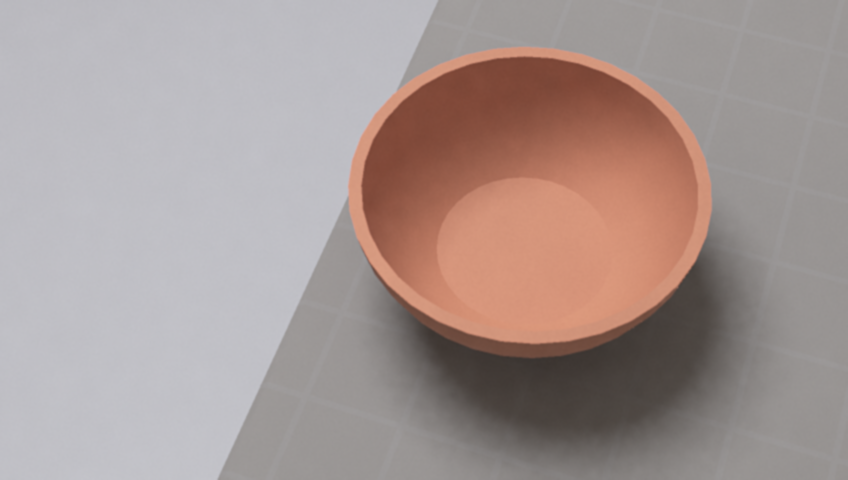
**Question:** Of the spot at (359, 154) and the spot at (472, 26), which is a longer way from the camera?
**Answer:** the spot at (472, 26)

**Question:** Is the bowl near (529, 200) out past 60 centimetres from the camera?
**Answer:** nope

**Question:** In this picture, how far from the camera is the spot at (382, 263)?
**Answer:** 32.0 centimetres

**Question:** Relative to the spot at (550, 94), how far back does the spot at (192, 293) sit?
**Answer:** 105.3 centimetres

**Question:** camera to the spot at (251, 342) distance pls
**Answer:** 138.1 centimetres

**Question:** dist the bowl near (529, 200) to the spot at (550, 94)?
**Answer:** 2.7 centimetres

